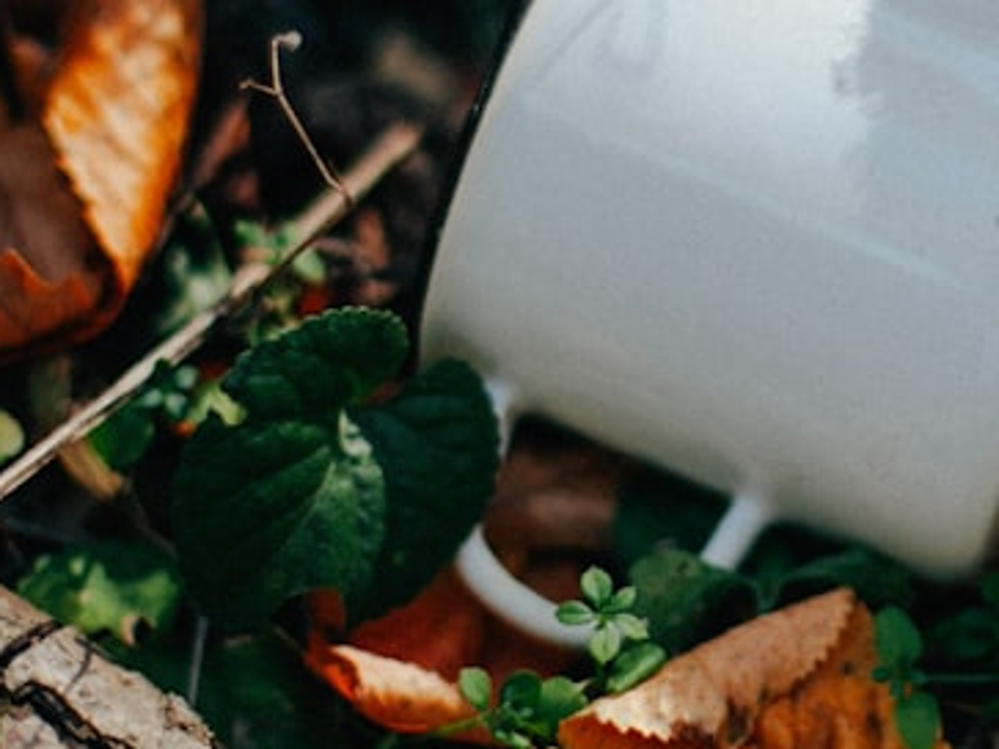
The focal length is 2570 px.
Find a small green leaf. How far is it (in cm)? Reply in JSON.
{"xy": [331, 472], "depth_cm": 29.9}
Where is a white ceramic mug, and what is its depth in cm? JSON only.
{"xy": [791, 205], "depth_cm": 28.7}
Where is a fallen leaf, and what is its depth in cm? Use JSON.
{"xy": [133, 37], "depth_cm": 33.7}
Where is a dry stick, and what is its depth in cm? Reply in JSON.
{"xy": [1, 483], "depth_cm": 29.4}
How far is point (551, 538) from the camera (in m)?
0.326
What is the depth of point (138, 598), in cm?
31.4
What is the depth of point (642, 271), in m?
0.291
